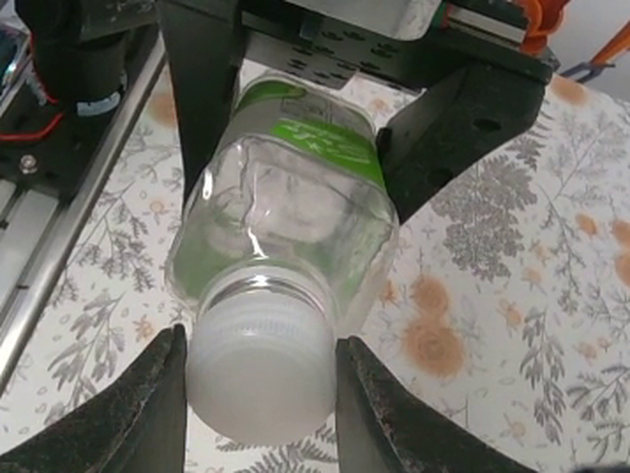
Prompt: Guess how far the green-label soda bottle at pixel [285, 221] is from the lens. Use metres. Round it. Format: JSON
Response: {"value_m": 0.18}

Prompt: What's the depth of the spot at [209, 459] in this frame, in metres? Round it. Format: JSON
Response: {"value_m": 0.40}

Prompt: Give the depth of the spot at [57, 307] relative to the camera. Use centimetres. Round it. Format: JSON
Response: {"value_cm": 42}

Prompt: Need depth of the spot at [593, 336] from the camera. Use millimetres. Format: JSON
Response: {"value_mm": 544}

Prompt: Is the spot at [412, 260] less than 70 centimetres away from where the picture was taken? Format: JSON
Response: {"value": true}

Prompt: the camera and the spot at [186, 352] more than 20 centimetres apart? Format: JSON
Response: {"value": false}

